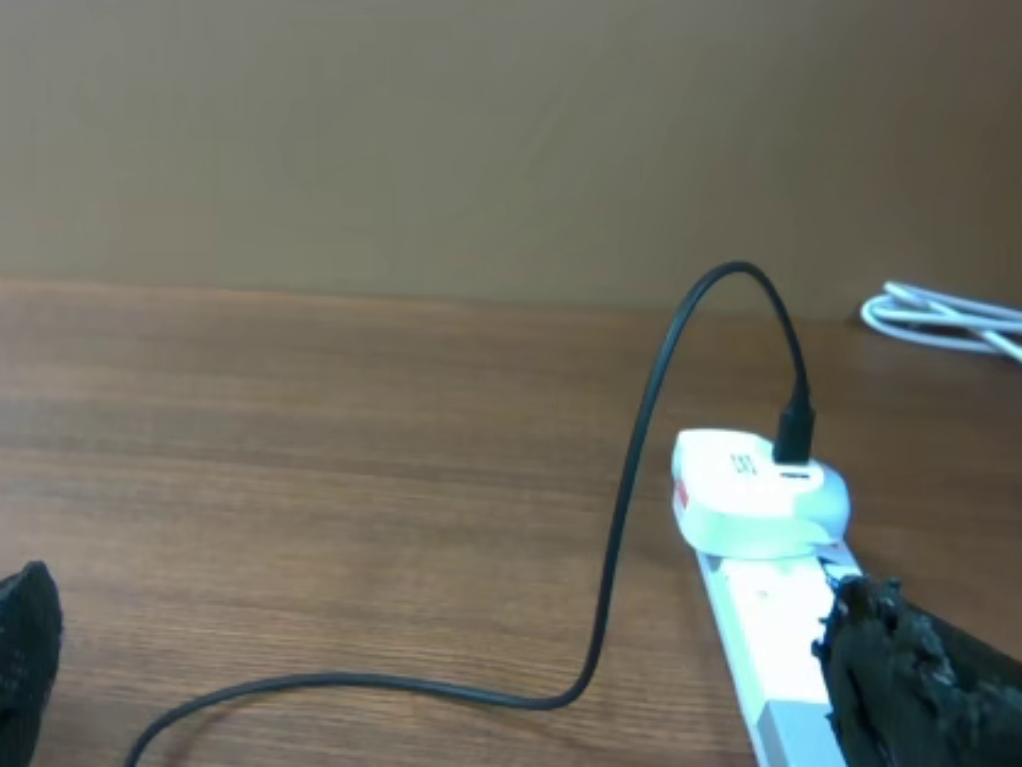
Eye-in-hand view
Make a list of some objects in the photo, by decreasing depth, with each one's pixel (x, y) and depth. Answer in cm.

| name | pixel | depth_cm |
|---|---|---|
| black USB cable | [795, 427] | 34.4 |
| white power strip | [765, 537] | 33.4 |

